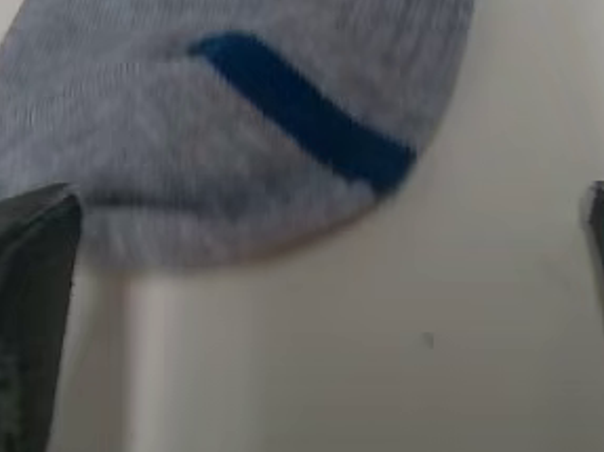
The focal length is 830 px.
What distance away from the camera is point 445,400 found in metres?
0.098

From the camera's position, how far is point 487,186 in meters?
0.105

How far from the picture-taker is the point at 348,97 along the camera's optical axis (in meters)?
0.107

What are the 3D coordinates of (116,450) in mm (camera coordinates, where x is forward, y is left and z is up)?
(107, 23, -28)

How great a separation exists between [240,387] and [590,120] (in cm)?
5.4

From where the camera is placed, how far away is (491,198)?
0.342 feet

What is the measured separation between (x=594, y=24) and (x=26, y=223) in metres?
0.075

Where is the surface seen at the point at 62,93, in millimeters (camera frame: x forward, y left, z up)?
(121, 36, 20)

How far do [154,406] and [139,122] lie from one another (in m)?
0.037

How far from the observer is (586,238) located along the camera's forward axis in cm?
10.0

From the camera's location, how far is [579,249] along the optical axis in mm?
100

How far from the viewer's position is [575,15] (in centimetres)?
10.9

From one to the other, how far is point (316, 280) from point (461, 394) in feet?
0.072

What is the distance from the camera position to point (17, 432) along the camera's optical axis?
7.8 cm

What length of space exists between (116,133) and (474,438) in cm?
5.9

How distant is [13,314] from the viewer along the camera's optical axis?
0.076 meters

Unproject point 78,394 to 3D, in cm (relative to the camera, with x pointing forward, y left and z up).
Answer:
(11.0, 2.9, -2.2)

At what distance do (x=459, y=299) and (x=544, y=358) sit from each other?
1.1cm
